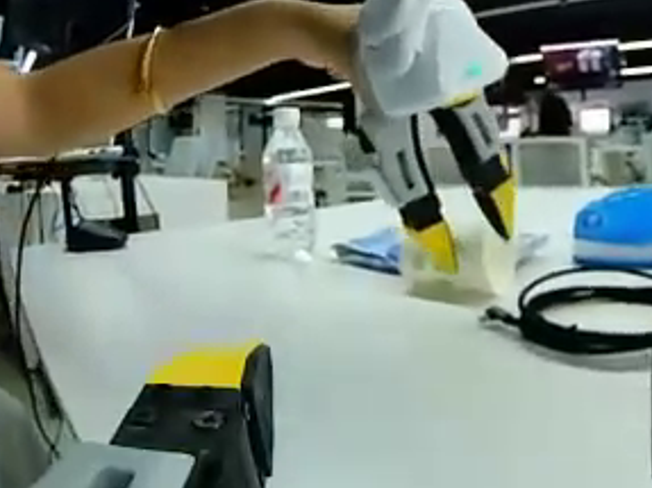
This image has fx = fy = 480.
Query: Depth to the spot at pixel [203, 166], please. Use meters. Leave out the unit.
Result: 2.963
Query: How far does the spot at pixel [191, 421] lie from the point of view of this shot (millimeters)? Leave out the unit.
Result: 89
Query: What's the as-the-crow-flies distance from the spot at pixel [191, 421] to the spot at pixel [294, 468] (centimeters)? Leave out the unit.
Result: 11.5
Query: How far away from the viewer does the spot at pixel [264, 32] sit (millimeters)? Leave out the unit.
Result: 300
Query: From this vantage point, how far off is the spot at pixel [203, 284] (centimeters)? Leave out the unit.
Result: 48.5
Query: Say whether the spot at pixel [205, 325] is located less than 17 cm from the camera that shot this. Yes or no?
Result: no
